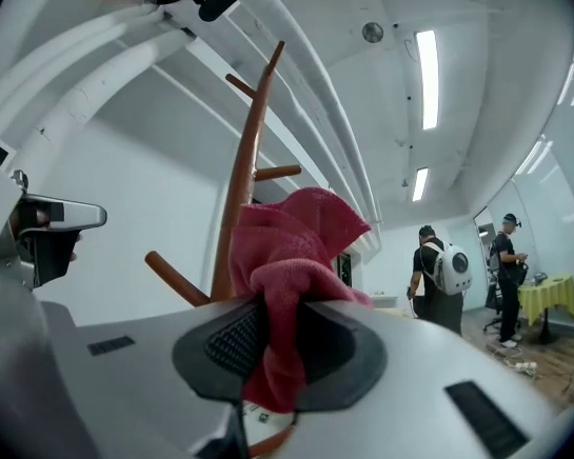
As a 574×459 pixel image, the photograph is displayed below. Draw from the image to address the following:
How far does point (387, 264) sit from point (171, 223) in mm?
4571

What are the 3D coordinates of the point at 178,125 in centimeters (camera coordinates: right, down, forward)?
(-45.4, -42.9, 50.2)

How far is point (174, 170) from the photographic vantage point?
49.7cm

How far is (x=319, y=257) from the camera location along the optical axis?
4.10 inches

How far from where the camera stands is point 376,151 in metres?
2.346

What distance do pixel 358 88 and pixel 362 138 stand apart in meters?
0.834

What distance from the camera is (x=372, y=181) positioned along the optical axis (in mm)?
3159

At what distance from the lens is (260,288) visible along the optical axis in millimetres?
98

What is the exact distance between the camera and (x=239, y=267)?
0.378ft

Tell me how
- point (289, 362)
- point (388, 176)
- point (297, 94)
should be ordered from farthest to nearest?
point (388, 176)
point (297, 94)
point (289, 362)

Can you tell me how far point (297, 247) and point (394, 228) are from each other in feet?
15.956

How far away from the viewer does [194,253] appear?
54.3 cm

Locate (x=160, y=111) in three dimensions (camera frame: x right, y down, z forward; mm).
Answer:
(-508, -469, 430)

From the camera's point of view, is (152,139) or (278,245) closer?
(278,245)

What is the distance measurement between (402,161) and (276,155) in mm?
2838

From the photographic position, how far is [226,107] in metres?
0.681

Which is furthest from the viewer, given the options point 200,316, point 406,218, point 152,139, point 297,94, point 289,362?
point 406,218

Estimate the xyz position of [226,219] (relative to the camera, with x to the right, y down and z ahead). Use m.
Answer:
(-0.066, -0.011, 0.168)

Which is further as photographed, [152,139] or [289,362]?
[152,139]

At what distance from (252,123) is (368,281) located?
453.8 centimetres

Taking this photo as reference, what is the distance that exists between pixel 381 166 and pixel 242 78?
3.062 meters

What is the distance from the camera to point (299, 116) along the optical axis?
2.405ft

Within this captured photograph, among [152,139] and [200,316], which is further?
[152,139]
